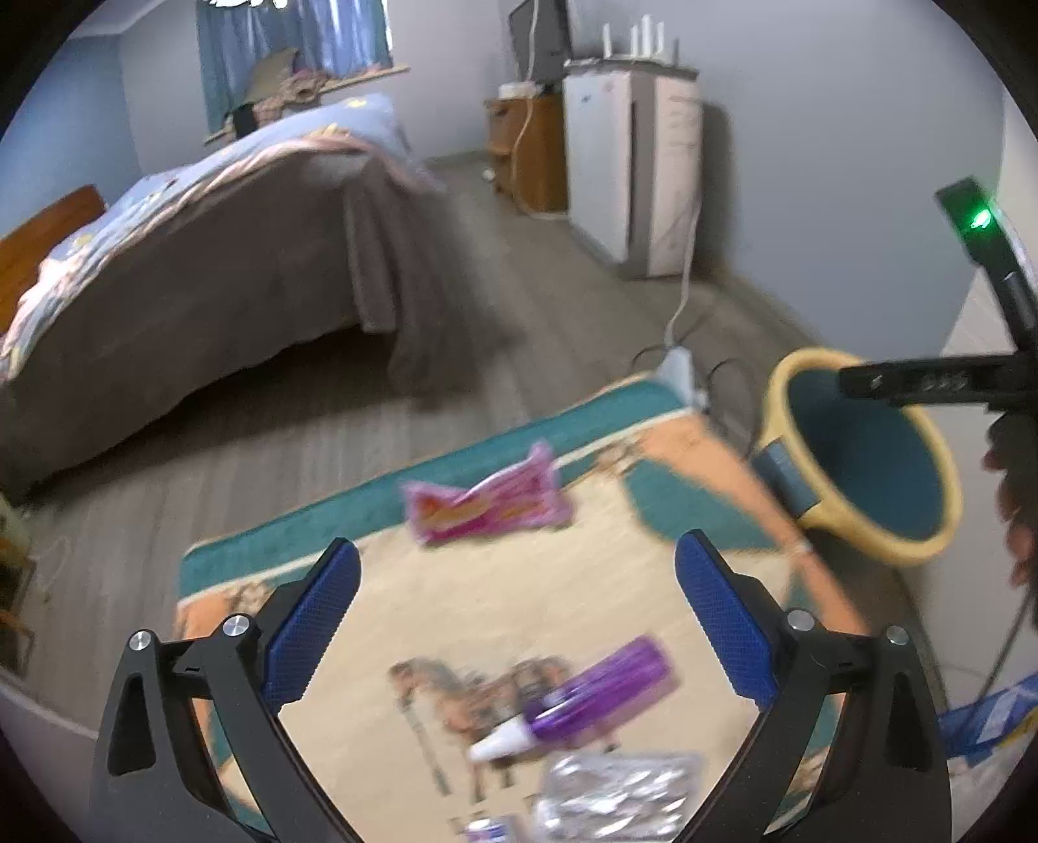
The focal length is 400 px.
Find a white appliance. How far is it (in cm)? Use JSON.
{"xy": [622, 162], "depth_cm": 76.8}
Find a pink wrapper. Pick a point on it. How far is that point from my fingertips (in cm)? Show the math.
Where the fingertips would meet: at (519, 532), depth ≈ 13.1 cm
Pink wrapper: at (487, 502), depth ≈ 27.0 cm
Forward = object depth - fingertip depth = 27.0 - 13.1 = 13.9 cm
Right of the fingertips ≈ -2.2 cm
Down from the fingertips ≈ 1.6 cm
Total distance = √(forward² + right² + down²) = √(13.9² + (-2.2)² + 1.6²) = 14.2 cm
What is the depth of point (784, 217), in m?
0.65
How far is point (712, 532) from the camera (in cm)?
25.8
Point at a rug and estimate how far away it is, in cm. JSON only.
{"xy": [519, 583], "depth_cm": 25.6}
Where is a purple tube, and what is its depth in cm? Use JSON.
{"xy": [584, 700], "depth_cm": 18.0}
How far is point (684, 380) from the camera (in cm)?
61.5
